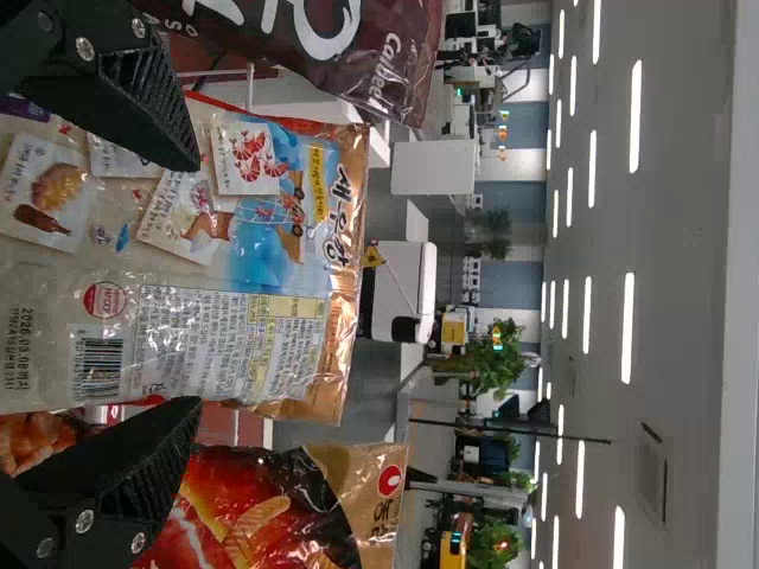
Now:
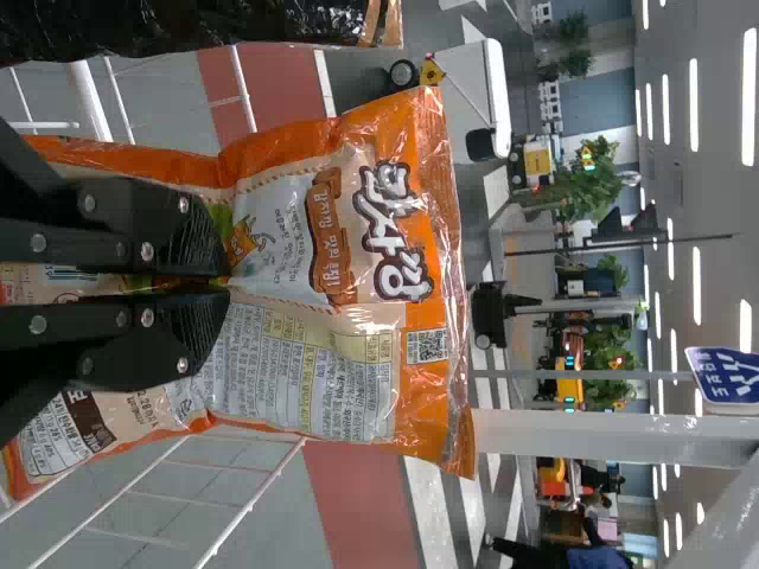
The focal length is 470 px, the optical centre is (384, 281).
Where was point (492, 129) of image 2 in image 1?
[417, 320]
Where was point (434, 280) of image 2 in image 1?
out of view
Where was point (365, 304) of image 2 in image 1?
out of view
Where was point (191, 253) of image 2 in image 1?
moved
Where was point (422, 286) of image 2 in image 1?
out of view
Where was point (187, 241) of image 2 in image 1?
moved
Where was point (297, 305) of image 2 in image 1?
out of view
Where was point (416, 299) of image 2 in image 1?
out of view
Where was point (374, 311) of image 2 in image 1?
out of view
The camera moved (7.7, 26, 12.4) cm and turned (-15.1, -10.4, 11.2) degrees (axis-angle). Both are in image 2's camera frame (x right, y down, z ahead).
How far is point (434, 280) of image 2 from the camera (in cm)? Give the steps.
Same point in image 1: out of view, so can't triangulate
Depth ≈ 15.4 cm
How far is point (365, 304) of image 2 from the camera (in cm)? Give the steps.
Same point in image 1: out of view, so can't triangulate
Depth ≈ 15.0 cm
